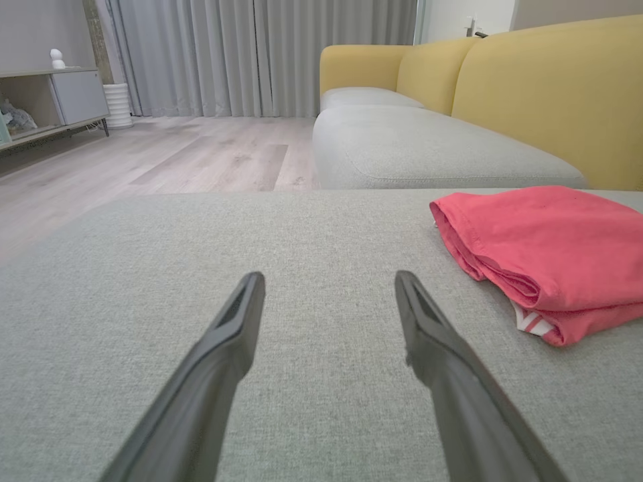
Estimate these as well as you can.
From this vantage point, how far off is pixel (59, 96)? No need to be exact.
About 2.1 m.
At what distance from the camera does pixel (448, 66) appear? No need to be exact.
About 1.6 m.
Kindly provide the distance between pixel (448, 66) and pixel (270, 53). No need to be exact.
About 2.3 m.
